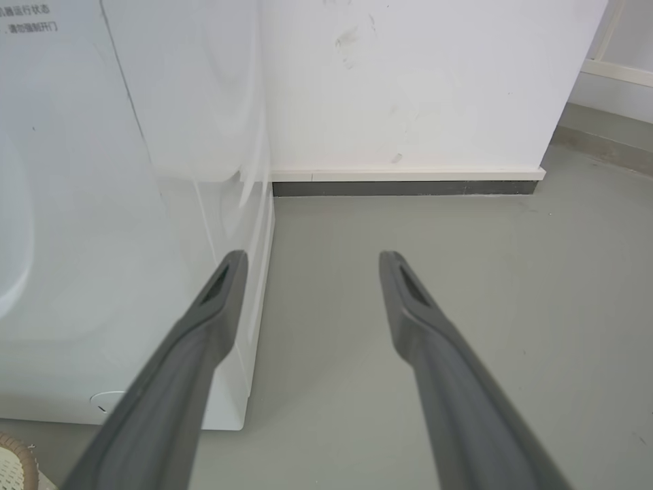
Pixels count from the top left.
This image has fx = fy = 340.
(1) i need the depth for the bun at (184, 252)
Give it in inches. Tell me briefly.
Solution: I can't find the bun in this picture.
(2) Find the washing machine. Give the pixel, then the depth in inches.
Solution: (77, 204), 7.6in
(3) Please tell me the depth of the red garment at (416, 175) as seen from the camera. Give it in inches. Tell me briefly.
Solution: I don't see the red garment anywhere in the frame.
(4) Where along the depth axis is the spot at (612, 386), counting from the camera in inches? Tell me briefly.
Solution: About 20.7in.
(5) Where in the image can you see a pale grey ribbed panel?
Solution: The camera can't see the pale grey ribbed panel from here.
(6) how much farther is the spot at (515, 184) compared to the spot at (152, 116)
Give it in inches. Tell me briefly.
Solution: 28.1in, approximately.
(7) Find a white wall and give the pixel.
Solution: (419, 82)
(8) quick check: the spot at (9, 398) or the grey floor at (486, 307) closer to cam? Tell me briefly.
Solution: I'd say the spot at (9, 398).
